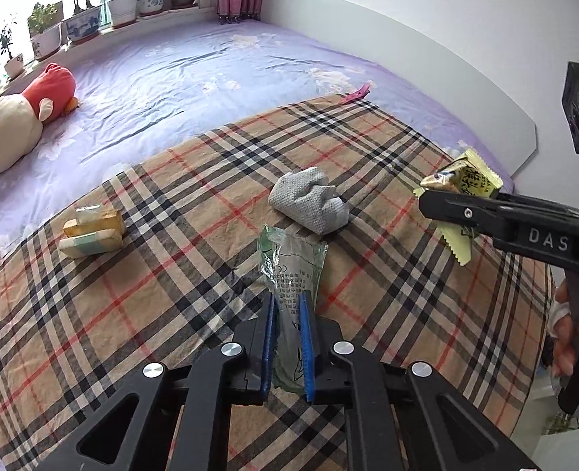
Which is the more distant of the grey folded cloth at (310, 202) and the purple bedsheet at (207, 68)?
the purple bedsheet

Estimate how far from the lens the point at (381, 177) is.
21.5 centimetres

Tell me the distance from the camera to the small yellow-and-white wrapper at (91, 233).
12.8 centimetres

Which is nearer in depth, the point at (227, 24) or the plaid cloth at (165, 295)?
the plaid cloth at (165, 295)

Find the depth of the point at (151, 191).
17.8 centimetres

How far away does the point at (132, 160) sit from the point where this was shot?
50.5 centimetres

